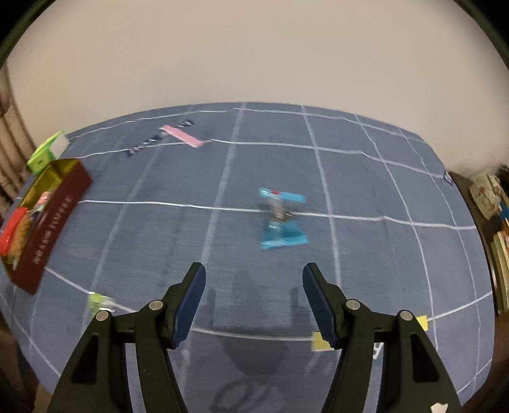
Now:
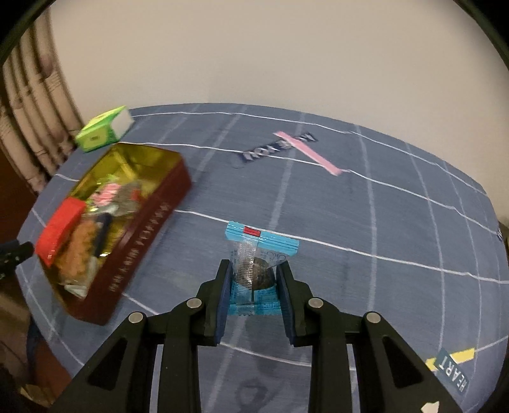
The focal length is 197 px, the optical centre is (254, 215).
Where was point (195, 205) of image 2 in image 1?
[90, 195]
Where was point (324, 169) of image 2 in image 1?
[188, 145]
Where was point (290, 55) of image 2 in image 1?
[174, 57]
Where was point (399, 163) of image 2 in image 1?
[283, 123]
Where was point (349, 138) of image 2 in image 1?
[228, 114]
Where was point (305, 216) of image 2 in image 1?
[157, 185]
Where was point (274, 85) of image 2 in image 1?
[167, 87]
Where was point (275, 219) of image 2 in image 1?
[133, 193]
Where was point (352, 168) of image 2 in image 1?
[216, 137]
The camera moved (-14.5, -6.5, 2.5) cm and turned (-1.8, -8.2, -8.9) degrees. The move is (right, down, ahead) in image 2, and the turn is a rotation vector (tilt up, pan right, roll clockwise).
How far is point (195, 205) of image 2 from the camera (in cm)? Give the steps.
In image 1: (90, 195)
Lens distortion: too large to triangulate
Estimated depth ≈ 24.0 cm
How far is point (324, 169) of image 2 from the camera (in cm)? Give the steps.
In image 1: (188, 145)
Lens distortion: too large to triangulate
Estimated depth ≈ 26.7 cm
